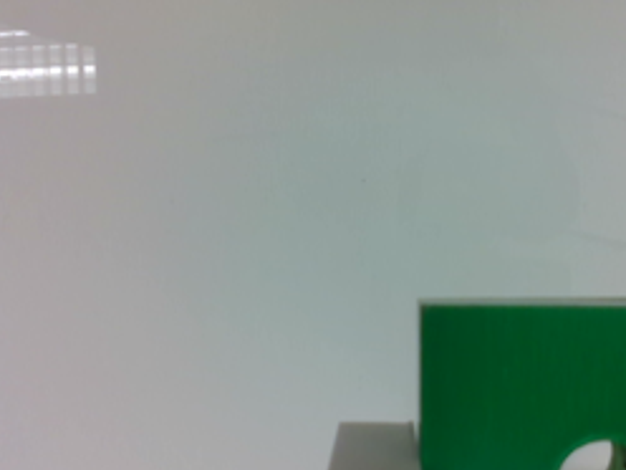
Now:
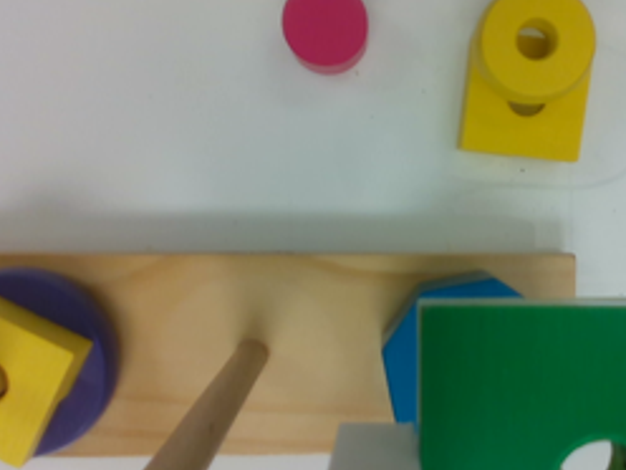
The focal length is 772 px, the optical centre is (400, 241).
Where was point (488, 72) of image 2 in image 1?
out of view
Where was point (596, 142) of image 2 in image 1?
out of view
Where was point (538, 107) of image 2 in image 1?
out of view
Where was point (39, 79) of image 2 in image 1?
hidden
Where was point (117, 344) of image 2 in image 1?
out of view
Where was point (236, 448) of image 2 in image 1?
out of view
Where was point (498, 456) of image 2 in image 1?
moved
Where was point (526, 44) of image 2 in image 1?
out of view
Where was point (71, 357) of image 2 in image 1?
out of view
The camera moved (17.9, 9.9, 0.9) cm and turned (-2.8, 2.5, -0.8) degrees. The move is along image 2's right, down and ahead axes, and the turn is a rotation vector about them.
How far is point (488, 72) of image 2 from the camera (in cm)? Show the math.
In image 1: out of view, so can't triangulate
Depth by eye: about 30.6 cm
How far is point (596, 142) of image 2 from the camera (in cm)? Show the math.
In image 1: out of view, so can't triangulate
Depth by eye: about 34.7 cm
